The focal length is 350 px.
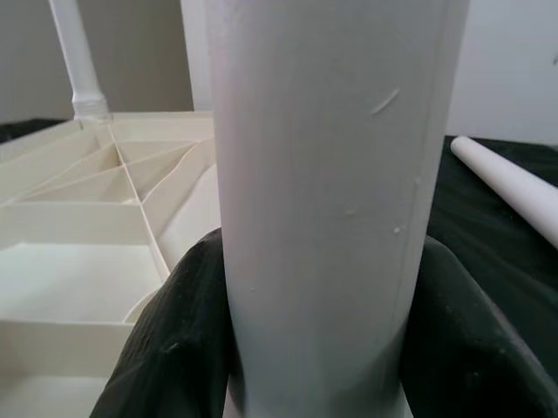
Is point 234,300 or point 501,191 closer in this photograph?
point 234,300

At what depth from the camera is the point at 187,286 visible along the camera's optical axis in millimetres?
63

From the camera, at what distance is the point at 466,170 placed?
1.421 feet

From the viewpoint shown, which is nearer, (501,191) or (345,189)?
(345,189)

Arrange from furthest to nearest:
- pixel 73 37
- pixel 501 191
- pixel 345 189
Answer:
pixel 73 37
pixel 501 191
pixel 345 189

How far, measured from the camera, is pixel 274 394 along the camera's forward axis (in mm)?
66

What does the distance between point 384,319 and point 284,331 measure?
0.017 metres

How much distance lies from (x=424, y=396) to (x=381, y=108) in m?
0.049

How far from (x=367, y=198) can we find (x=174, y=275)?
39 millimetres

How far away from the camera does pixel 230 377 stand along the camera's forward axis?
71 mm

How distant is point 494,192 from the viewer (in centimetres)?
36.4

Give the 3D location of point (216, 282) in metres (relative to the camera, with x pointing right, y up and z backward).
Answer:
(-0.011, -0.014, -0.064)

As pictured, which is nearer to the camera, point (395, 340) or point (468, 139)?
point (395, 340)

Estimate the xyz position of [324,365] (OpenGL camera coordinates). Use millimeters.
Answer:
(8, -28, -62)

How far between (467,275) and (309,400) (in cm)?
3.7

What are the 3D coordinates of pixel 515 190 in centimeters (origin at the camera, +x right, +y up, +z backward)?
(20.1, 1.3, -29.9)

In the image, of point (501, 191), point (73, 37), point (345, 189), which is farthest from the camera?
point (73, 37)

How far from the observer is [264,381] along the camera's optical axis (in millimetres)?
66

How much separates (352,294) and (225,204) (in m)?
0.026

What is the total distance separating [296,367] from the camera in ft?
0.205

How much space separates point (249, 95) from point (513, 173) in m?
0.341

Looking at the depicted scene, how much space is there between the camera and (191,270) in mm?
66

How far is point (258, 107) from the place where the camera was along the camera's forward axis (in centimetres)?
5.3
